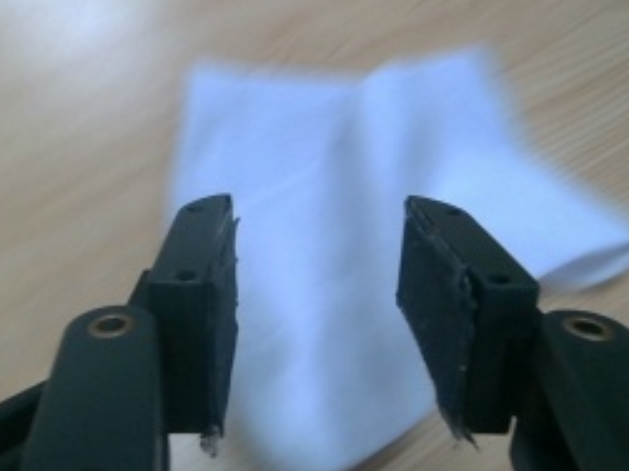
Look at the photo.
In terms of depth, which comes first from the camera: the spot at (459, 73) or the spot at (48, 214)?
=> spot at (48, 214)
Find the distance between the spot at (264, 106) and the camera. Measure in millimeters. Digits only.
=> 199
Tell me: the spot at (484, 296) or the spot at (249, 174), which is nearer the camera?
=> spot at (484, 296)
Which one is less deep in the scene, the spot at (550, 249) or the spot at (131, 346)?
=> spot at (131, 346)
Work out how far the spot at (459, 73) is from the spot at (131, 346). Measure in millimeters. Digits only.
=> 185
